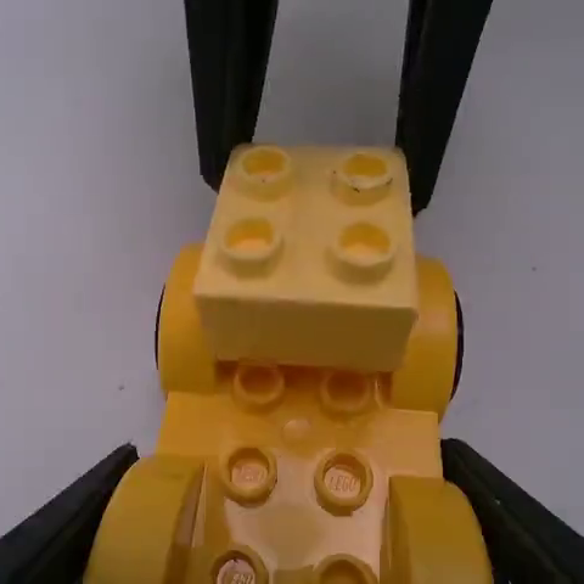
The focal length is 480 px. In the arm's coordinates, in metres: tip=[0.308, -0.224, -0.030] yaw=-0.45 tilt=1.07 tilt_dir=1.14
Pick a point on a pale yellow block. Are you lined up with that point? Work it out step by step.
Pale yellow block: at (307, 262)
Going straight down, the gripper lands at: (290, 469)
Error right in the image ≈ 0.003 m
Error up in the image ≈ 0.019 m
Image right, in the arm's axes = (cos(yaw), sin(yaw)) = (cos(-0.45), sin(-0.45)) = (0.900, -0.435)
Image up, in the arm's axes = (-sin(yaw), cos(yaw)) = (0.435, 0.900)
Move = error right · image right + error up · image up = 0.003 · (0.900, -0.435) + 0.019 · (0.435, 0.900) = (0.011, 0.016) m
Goal = tip + move = (0.308, -0.224) + (0.011, 0.016) = (0.319, -0.208) m
Length of the move = √(0.011² + 0.016²) = 0.019 m
Lined up (within 0.02 m)? 0.019 < 0.02, so yes
